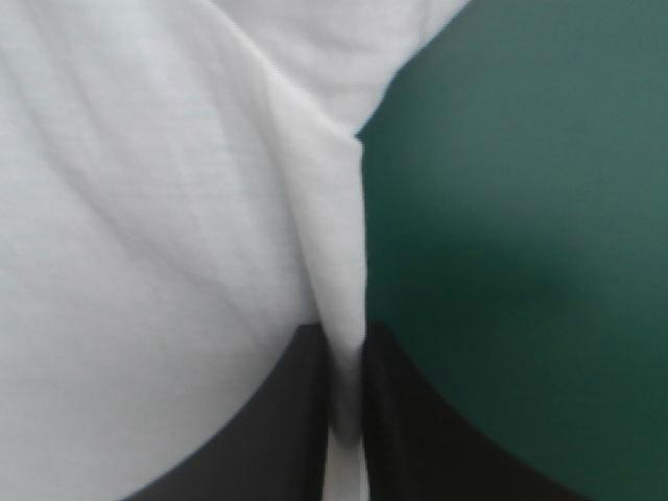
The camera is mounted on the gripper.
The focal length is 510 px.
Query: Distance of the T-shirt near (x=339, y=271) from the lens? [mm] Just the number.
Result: 109
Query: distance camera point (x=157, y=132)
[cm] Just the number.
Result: 10.7
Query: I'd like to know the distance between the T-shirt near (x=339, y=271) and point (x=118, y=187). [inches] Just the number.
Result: 2.0
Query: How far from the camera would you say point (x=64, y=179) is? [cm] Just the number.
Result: 11.4
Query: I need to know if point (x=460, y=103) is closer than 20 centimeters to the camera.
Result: Yes.
